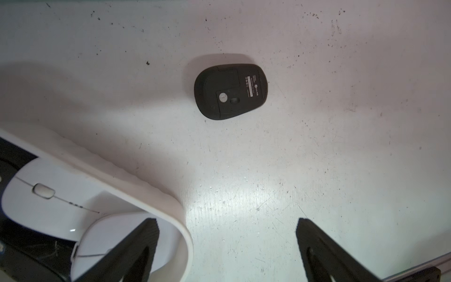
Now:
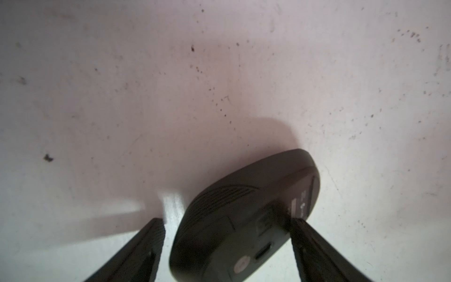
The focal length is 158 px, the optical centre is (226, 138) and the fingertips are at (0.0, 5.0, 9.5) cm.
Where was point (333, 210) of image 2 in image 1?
[284, 110]
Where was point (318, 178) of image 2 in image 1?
[265, 80]
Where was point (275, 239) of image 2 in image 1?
[241, 97]
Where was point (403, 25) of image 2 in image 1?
[307, 10]
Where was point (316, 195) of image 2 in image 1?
[265, 90]
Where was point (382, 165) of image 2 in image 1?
[311, 86]
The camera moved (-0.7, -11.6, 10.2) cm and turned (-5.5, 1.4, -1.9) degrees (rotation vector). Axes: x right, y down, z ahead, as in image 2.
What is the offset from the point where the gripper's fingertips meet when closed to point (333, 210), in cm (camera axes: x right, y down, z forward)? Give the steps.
In image 1: (284, 110)
Lens distortion: small
With the camera's turn undone = (284, 110) rotated by (5.5, -1.4, 1.9) degrees = (282, 96)
Shift in y = 96 - 210 = -114 px
Pixels from centre = 96 - 138 = -42 px
Depth = (focal length * move down - pixels from centre * move ahead) / shift = (158 * (-11.6) - (-42) * 10.2) / (-114) = (-1832.8 - (-428.4)) / (-114) = -1404.4 / (-114) = 12.3 cm
Right of the camera ≈ 8.4 cm
Down from the camera ≈ 5.2 cm
Offset = (right, down, depth) - fingertips = (8.4, 5.2, 12.3) - (0.0, 5.0, 9.5) = (8.4, 0.2, 2.8) cm
Between the fingers? no
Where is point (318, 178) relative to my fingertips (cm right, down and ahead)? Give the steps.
In image 1: (265, 80)
Lens distortion: small, but non-square pixels can throw off triangulation
Estimated depth ≈ 9.5 cm
Right of the camera ≈ 5.5 cm
Down from the camera ≈ 2.2 cm
Offset = (right, down, depth) - fingertips = (5.5, 2.2, 9.5) - (0.0, 5.0, 9.5) = (5.5, -2.8, 0.0) cm
Between the fingers? no
